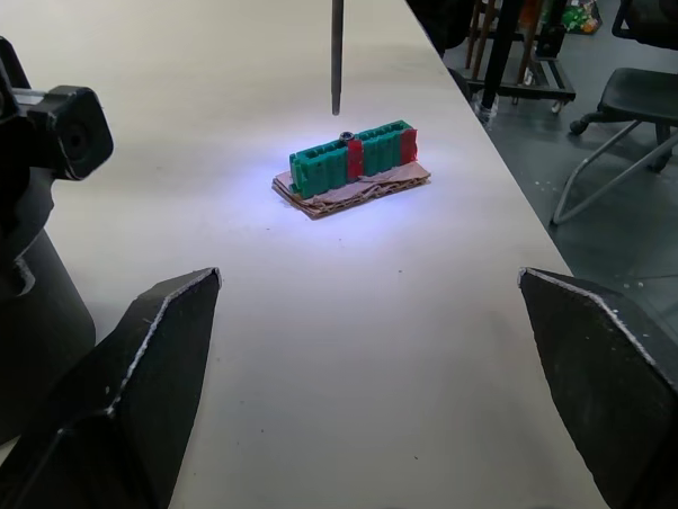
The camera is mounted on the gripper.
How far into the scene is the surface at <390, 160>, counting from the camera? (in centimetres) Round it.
Around 17 centimetres
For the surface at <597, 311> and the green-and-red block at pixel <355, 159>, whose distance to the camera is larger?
The green-and-red block at pixel <355, 159>
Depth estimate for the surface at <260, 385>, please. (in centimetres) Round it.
Around 10 centimetres
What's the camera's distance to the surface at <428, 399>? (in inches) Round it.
Around 4 inches
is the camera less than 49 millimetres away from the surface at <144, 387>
No
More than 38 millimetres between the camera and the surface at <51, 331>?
Yes
